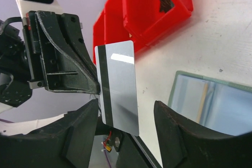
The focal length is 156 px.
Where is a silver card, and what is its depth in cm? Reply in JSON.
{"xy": [120, 88], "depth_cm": 14.8}
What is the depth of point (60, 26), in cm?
20.7
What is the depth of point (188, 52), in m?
0.282
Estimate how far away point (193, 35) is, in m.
0.274
